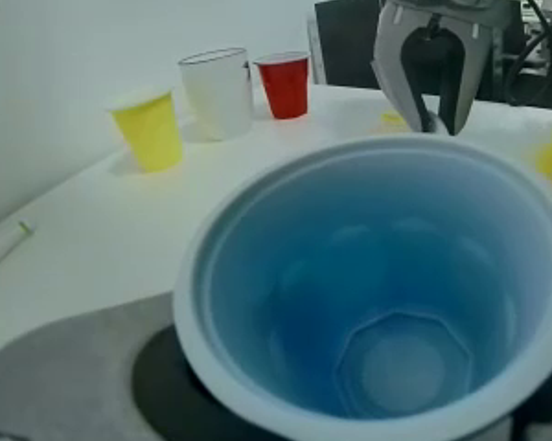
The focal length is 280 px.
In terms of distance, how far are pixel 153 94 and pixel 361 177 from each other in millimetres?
258

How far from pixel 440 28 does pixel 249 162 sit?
8.38 inches

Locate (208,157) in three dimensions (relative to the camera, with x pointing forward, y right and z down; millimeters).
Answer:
(307, -73, -65)

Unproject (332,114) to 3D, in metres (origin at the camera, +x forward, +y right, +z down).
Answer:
(0.326, 0.064, -0.130)

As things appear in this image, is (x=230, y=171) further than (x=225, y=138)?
No

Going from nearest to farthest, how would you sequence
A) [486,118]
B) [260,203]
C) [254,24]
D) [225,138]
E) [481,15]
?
[260,203], [481,15], [486,118], [225,138], [254,24]

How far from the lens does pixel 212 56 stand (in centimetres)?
31.6

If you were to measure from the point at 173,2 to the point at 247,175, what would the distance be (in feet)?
1.06

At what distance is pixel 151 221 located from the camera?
239 millimetres

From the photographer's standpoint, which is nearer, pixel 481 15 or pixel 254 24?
pixel 481 15

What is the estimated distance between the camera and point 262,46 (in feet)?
1.64

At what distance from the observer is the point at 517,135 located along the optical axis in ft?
0.62

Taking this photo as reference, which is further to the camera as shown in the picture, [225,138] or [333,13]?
[333,13]

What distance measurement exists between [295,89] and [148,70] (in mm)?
233

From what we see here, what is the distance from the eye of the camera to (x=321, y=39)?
0.55 metres

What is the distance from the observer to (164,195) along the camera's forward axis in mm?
266

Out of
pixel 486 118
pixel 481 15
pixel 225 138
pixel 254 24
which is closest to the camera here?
pixel 481 15

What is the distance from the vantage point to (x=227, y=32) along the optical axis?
43.6 cm

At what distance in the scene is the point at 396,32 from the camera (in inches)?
6.35

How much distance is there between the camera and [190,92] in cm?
29.4

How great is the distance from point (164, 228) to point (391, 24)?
0.767 feet

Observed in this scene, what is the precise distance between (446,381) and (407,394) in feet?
0.07

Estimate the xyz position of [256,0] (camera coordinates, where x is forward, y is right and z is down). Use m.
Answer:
(0.444, -0.070, -0.405)
